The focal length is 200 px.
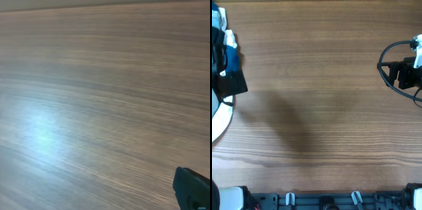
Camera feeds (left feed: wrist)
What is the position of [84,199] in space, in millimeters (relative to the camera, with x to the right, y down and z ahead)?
(-31, 141, 289)

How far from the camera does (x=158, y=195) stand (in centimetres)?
27.0

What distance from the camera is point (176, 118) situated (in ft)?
1.016

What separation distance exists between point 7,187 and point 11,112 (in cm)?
15.4

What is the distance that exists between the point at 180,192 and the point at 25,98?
38.0 centimetres

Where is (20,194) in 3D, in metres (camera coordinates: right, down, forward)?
(-0.142, 0.152, 0.315)

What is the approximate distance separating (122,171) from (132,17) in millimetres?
322

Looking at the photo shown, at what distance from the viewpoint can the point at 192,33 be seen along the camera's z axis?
0.373 meters

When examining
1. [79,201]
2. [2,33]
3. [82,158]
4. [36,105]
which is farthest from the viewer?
[2,33]

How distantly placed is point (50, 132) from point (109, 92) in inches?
5.17

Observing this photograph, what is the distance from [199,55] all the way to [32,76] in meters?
0.337

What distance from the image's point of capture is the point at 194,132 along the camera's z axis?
11.62 inches

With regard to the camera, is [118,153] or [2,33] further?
[2,33]

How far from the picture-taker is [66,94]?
1.256 feet

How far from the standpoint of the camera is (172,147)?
0.293 m

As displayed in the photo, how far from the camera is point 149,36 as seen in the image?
394 millimetres

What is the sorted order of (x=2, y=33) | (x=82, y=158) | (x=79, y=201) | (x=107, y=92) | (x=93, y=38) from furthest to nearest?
1. (x=2, y=33)
2. (x=93, y=38)
3. (x=107, y=92)
4. (x=82, y=158)
5. (x=79, y=201)

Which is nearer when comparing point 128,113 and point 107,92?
point 128,113

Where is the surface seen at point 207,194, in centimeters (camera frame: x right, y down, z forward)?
(3.8, 3.3, 7.6)

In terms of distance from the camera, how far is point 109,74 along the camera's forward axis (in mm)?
379

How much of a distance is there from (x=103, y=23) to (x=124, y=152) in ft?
0.970

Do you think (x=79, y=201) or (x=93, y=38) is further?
(x=93, y=38)

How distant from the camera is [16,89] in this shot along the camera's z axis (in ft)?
1.398
